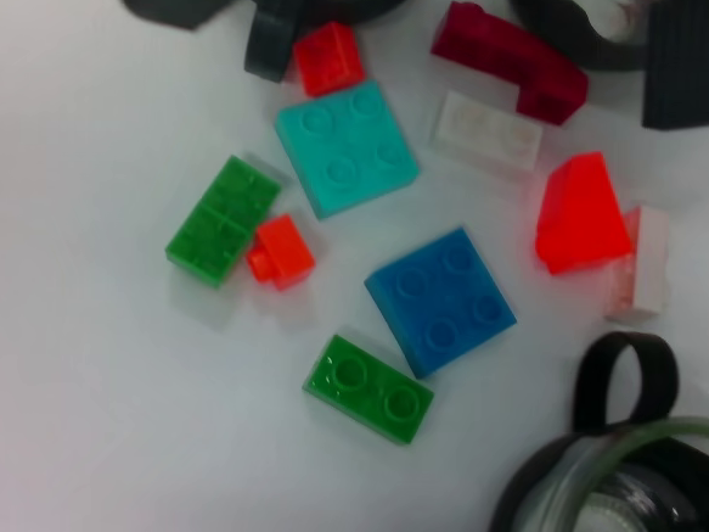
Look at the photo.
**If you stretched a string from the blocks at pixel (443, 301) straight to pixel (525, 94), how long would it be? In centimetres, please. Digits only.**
7.4

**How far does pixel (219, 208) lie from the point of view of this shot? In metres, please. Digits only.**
0.196

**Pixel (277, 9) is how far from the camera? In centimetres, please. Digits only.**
18.6

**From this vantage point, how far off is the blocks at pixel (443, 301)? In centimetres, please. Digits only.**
20.5

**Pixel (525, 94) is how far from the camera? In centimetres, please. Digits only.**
22.9

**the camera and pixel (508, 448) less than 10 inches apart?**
Yep.

